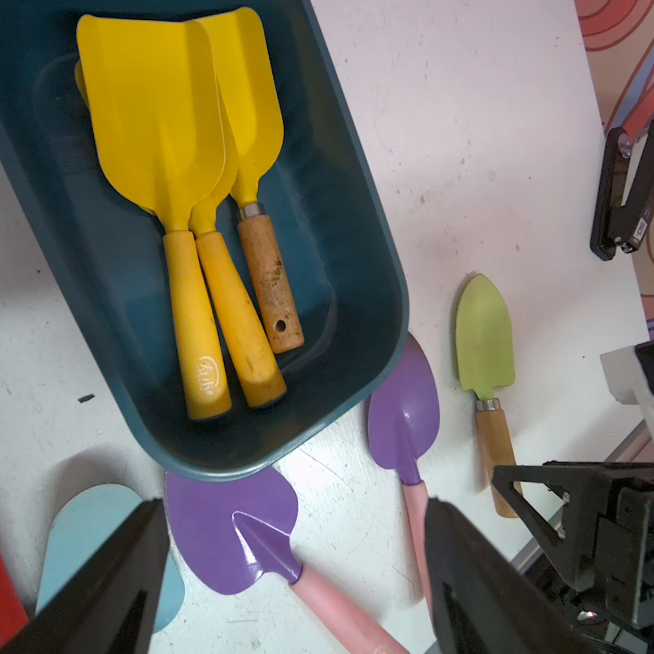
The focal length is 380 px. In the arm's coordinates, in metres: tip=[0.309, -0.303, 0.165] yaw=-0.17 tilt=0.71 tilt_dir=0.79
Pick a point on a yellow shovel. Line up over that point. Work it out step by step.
Yellow shovel: at (149, 73)
Going straight down, the gripper lands at: (189, 426)
Error right in the picture ≈ -0.029 m
Error up in the picture ≈ 0.173 m
Picture right, in the arm's axes = (cos(yaw), sin(yaw)) = (cos(-0.17), sin(-0.17)) = (0.986, -0.169)
Picture up, in the arm's axes = (-sin(yaw), cos(yaw)) = (0.169, 0.986)
Move = error right * picture right + error up * picture up = -0.029 * (0.986, -0.169) + 0.173 * (0.169, 0.986) = (0.001, 0.175) m
New position = tip + move = (0.309, -0.303) + (0.001, 0.175) = (0.310, -0.128) m
Distance to move = sqrt(0.001^2 + 0.175^2) = 0.175 m
Lined up before the move (within 0.02 m)? 0.175 >= 0.02, so no
